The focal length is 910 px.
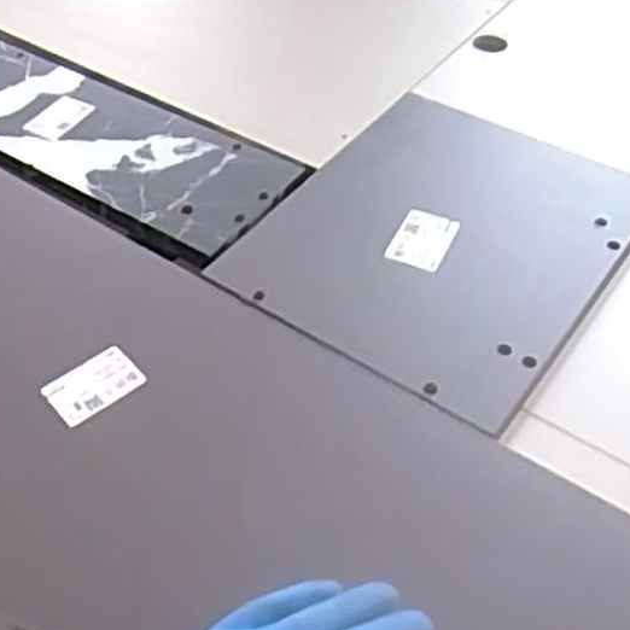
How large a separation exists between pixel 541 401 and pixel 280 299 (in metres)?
0.191

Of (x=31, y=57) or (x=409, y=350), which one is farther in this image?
(x=31, y=57)

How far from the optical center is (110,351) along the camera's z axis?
62.8cm

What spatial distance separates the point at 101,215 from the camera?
2.432 feet

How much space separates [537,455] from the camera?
602 mm

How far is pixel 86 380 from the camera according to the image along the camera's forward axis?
2.004 feet

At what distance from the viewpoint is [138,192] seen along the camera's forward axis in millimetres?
749

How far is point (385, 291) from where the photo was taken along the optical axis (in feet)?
2.239

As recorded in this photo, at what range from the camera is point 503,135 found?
83.9 cm

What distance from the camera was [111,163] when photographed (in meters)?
0.781

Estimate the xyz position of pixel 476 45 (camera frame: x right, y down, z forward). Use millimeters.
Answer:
(165, -277, 937)

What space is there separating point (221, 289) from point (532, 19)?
51.9 cm

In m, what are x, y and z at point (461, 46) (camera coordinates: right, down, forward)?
(0.150, -0.274, 0.930)

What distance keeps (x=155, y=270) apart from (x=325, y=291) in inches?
5.28

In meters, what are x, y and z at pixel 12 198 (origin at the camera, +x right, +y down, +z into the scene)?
(-0.260, -0.100, 0.764)

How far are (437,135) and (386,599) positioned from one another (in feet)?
1.488

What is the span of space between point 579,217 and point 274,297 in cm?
25.7

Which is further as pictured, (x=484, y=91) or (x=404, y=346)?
(x=484, y=91)

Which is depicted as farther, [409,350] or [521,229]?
[521,229]

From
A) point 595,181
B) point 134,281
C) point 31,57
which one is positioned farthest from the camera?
point 31,57

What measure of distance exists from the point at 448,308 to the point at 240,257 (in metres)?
0.159

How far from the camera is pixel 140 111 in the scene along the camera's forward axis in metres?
0.831

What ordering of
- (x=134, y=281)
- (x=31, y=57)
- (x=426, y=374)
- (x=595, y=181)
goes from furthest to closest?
(x=31, y=57) → (x=595, y=181) → (x=134, y=281) → (x=426, y=374)
